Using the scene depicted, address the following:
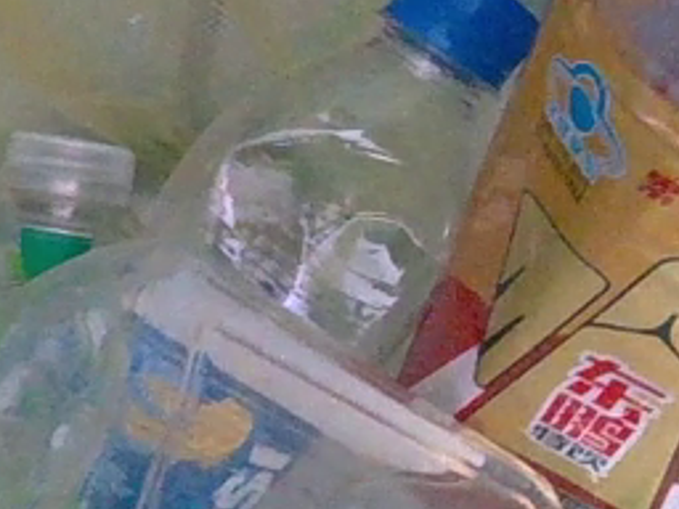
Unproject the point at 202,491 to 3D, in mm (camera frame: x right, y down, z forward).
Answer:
(-20, 35, 154)

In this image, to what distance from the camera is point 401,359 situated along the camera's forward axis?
8.56 inches

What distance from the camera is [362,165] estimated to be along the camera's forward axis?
0.21 m

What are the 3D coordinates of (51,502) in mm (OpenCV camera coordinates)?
(-43, 37, 153)

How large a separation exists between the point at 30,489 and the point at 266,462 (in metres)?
0.04

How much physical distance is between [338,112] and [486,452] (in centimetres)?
7.4

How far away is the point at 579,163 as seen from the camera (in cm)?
14.4

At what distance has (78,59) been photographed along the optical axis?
0.23 meters

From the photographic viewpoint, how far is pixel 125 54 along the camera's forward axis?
24.9cm

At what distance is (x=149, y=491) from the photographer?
5.98 inches

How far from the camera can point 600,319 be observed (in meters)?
0.16

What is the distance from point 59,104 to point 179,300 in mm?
98

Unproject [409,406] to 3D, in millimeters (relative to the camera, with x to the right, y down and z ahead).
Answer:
(11, 25, 179)

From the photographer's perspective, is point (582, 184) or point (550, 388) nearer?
point (582, 184)

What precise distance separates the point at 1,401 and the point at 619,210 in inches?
3.81

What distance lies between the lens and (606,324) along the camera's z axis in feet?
0.52

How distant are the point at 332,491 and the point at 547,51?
0.07 m

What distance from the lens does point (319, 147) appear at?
213 mm

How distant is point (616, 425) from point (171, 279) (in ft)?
0.25
